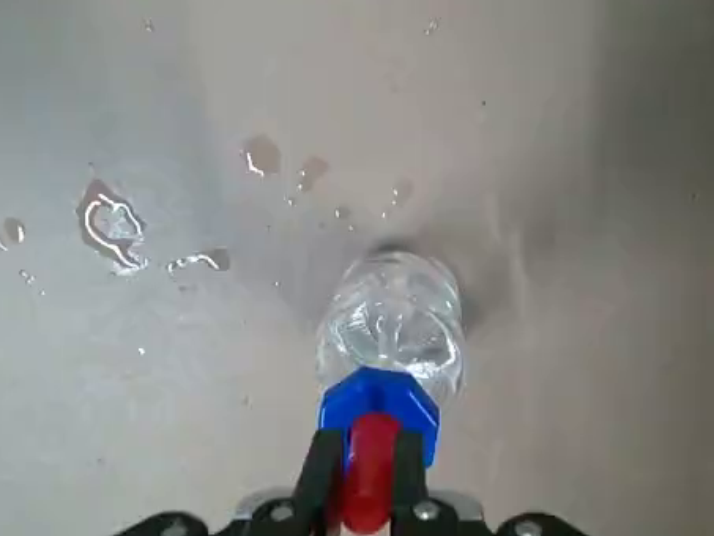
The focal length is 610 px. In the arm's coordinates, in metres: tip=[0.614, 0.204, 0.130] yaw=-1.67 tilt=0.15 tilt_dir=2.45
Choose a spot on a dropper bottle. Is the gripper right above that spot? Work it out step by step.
Dropper bottle: at (393, 323)
Going straight down, the gripper lands at: (372, 460)
Offset right in the picture: about -0.001 m
Offset up in the picture: about 0.012 m
Picture right, in the arm's axes = (cos(yaw), sin(yaw)) = (cos(-1.67), sin(-1.67)) = (-0.099, -0.995)
Picture up, in the arm's axes = (-sin(yaw), cos(yaw)) = (0.995, -0.099)
Move = offset right * picture right + offset up * picture up = -0.001 * (-0.099, -0.995) + 0.012 * (0.995, -0.099) = (0.012, 0.000) m
New position = tip + move = (0.614, 0.204) + (0.012, 0.000) = (0.626, 0.204) m
Length of the move = sqrt(0.012^2 + 0.000^2) = 0.012 m
Lined up (within 0.02 m)? 0.012 < 0.02, so yes
